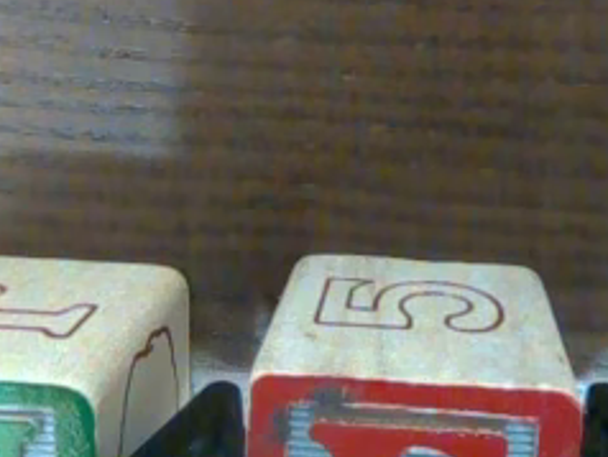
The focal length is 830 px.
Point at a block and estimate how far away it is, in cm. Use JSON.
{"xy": [415, 414], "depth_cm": 7.3}
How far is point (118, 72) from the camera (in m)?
0.10
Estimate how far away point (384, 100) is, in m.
0.10
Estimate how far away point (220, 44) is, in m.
0.10
